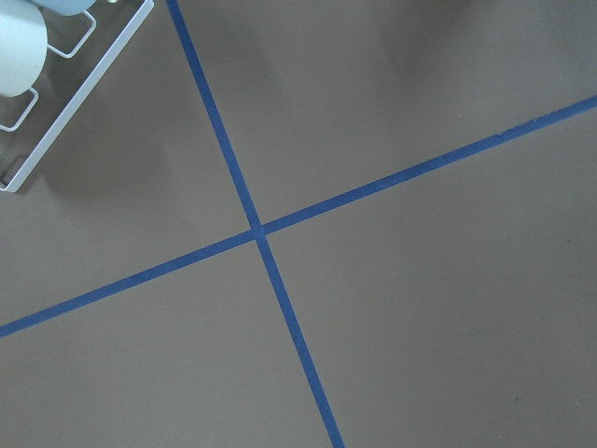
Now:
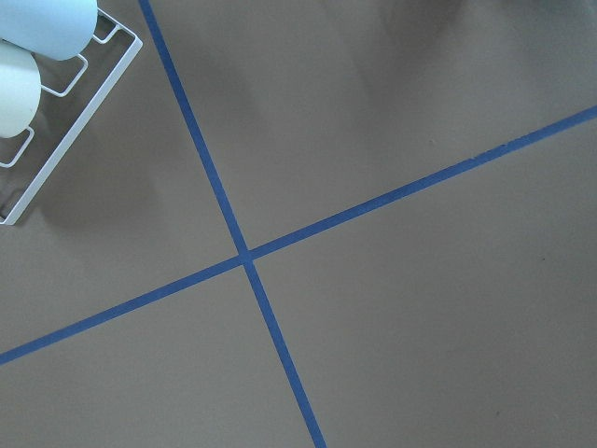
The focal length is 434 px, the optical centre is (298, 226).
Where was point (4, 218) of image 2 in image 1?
[5, 185]
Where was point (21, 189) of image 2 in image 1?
[24, 155]
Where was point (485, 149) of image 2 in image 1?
[513, 125]
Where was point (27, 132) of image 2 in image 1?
[31, 94]
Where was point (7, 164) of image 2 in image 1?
[9, 128]
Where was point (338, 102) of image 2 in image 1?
[359, 71]
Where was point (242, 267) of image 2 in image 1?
[254, 242]
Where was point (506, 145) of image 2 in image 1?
[534, 121]
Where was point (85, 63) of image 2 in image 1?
[93, 22]
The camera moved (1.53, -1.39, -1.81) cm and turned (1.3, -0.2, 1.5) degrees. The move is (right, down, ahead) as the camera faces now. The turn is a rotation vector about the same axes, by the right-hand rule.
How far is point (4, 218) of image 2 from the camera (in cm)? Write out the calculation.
Match in image 1: (5, 185)
Lens distortion: small
With the camera's turn undone = (5, 185) rotated by (-1.3, 0.2, -1.5) degrees = (7, 203)
Shift in y = 203 - 218 = -15 px
Pixels from centre = 203 - 226 = -23 px
Depth = (focal length · move down - pixels from centre · move ahead) / shift = (434 · (-1.39) - (-23) · (-1.81)) / (-15) = (-603.26 - 41.63) / (-15) = -644.89 / (-15) = 43.0 cm
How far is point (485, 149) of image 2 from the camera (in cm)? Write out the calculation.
Match in image 1: (513, 125)
Lens distortion: small
With the camera's turn undone = (513, 125) rotated by (-1.3, 0.2, -1.5) degrees = (511, 130)
Shift in x = 511 - 485 = 26 px
Pixels from centre = 511 - 298 = 213 px
Depth = (focal length · move right - pixels from centre · move ahead) / shift = (434 · 1.53 - 213 · (-1.81)) / 26 = (664.02 - (-385.53)) / 26 = 1049.55 / 26 = 40.4 cm
